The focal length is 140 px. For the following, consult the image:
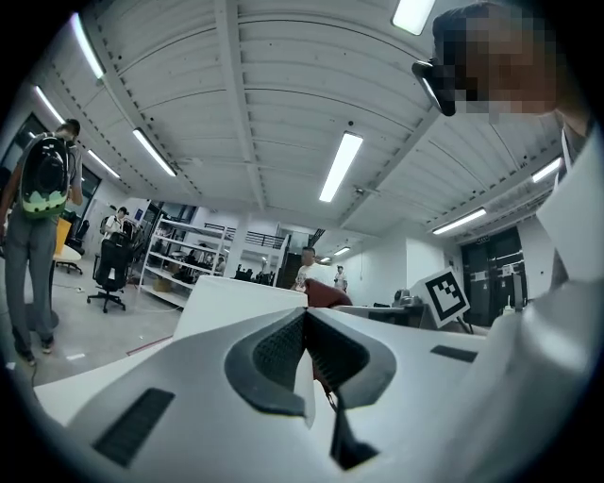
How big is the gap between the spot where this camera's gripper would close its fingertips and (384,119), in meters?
1.989

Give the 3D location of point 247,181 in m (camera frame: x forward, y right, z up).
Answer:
(2.738, -1.138, 1.213)

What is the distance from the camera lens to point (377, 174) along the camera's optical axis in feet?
6.529

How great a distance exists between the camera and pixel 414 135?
116.4 cm

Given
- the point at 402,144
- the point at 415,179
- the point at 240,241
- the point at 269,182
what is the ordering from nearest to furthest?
the point at 402,144
the point at 415,179
the point at 269,182
the point at 240,241

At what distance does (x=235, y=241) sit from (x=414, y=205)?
156.99 inches

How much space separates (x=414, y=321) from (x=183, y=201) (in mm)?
4906

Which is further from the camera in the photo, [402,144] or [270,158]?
[270,158]

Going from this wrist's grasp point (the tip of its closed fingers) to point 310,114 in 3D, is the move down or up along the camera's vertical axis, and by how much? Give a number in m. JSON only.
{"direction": "up", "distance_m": 1.512}

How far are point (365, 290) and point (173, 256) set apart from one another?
508.5cm

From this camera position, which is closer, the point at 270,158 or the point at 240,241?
the point at 270,158

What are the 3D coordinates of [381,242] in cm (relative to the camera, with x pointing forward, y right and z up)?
(352.6, 212.5, -8.7)

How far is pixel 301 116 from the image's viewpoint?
1376mm

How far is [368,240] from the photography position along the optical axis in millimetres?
4177

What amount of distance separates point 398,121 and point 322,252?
15.224 feet

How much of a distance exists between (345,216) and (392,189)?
1225 millimetres

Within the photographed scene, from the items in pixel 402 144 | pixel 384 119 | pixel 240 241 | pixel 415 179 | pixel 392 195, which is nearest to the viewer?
pixel 384 119

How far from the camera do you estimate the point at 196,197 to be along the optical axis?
130.36 inches

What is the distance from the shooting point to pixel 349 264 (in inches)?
197.11

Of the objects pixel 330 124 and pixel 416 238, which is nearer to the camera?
pixel 330 124

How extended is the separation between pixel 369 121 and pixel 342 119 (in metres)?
0.317

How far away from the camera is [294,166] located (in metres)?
2.195

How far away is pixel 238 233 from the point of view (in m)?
3.283

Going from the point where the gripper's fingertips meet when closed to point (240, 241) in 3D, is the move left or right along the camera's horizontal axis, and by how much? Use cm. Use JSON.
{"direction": "left", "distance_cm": 149.8}

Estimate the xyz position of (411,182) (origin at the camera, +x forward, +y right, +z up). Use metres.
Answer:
(1.925, 1.815, 0.950)

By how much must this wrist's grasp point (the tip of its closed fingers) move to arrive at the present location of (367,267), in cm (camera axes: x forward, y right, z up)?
(381.4, 190.4, -76.4)

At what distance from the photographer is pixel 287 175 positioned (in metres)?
2.442
